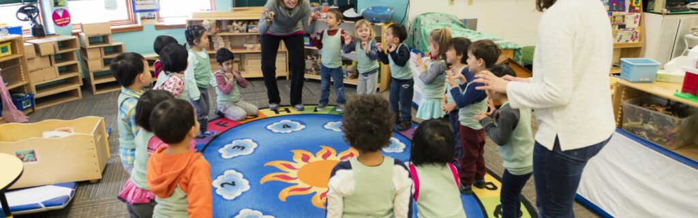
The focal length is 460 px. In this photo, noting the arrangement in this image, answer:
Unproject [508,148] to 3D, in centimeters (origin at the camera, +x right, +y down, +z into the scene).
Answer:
(80, 20, 228)

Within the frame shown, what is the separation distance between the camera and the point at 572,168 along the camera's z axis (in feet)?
5.26

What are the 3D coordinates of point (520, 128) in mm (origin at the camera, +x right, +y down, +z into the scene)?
(840, 95, 2242)

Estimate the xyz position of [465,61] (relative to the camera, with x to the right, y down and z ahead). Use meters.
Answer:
(0.77, -0.31, 3.02)

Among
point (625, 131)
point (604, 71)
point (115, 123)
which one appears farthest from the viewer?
point (115, 123)

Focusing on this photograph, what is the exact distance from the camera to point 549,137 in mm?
1593

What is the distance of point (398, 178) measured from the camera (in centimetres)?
170

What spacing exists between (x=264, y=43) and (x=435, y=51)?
1.76 meters

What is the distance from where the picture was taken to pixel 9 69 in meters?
4.66

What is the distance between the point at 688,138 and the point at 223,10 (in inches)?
213

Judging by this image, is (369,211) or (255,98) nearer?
(369,211)

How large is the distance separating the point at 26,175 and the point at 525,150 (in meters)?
3.01

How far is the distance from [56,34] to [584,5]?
556 cm

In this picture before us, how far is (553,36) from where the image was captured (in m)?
1.45

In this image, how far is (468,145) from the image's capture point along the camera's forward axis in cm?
285

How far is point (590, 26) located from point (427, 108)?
7.29 ft

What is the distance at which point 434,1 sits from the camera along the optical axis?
5234mm

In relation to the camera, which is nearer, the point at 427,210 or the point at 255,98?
the point at 427,210

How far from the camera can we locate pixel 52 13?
5125 millimetres

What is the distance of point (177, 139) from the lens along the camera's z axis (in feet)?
5.70

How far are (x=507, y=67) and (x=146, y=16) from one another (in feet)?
16.5

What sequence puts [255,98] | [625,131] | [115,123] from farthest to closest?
1. [255,98]
2. [115,123]
3. [625,131]

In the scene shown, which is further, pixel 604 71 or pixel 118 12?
pixel 118 12
